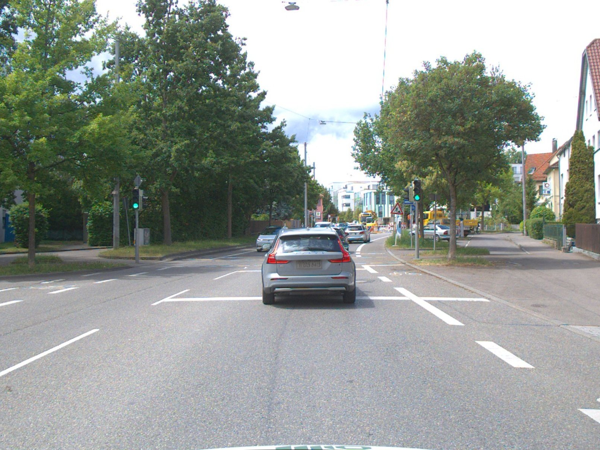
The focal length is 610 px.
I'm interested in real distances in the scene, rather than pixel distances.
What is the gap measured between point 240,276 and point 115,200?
1957 centimetres

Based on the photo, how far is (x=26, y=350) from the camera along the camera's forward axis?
26.1ft

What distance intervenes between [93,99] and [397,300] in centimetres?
1534

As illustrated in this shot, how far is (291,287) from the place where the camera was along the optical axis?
11.0 meters

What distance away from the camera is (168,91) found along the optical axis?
37.0 meters

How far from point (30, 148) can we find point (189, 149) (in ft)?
36.9

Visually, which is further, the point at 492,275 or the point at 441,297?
the point at 492,275

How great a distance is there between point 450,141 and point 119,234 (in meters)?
20.2

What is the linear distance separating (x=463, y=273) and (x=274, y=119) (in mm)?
30987

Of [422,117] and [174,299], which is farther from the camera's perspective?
[422,117]

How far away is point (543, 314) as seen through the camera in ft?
34.8

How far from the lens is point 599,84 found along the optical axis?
38.9 m

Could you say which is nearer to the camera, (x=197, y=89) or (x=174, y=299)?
(x=174, y=299)

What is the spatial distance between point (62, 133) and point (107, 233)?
20.1 meters

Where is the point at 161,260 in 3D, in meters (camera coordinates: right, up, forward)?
(-6.83, -1.66, 29.68)

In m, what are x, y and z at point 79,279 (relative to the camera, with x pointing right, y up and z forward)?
(-7.17, -1.70, 19.61)

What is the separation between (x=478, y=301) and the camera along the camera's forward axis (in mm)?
12395

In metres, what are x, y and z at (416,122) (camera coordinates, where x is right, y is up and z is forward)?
(4.08, 3.43, 21.18)

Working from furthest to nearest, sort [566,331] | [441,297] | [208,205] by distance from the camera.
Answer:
[208,205]
[441,297]
[566,331]

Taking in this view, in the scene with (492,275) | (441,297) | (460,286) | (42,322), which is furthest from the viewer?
(492,275)

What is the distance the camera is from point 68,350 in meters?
7.84

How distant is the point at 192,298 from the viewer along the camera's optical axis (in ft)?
44.0

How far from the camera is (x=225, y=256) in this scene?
3328 cm
